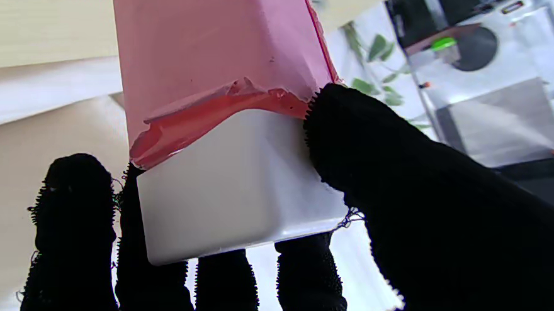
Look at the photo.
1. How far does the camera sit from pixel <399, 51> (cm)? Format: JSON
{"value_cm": 112.6}
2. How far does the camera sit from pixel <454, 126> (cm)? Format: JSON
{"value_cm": 316.4}
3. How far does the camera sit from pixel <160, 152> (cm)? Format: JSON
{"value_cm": 10.2}
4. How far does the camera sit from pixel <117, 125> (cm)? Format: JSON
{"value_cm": 49.3}
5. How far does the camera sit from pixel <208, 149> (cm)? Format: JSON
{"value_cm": 9.4}
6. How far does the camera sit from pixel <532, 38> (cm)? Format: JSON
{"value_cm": 267.2}
